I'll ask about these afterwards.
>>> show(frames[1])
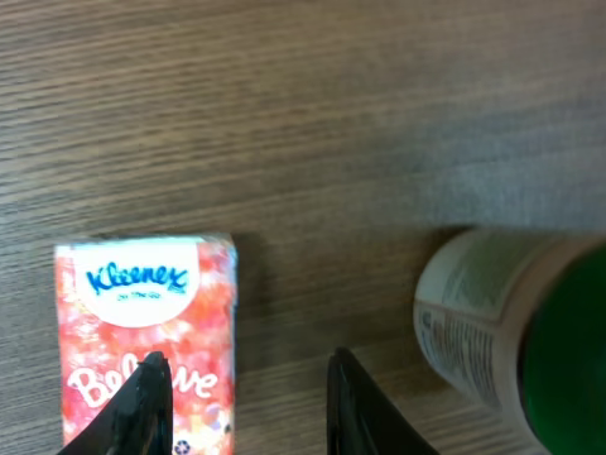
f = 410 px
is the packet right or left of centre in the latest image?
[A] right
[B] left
B

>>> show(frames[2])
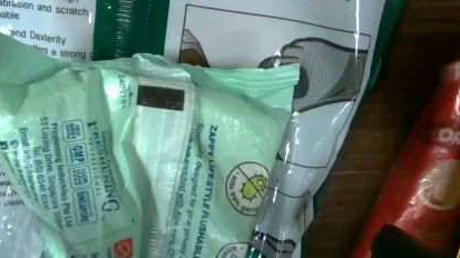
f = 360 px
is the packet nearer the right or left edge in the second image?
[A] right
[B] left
A

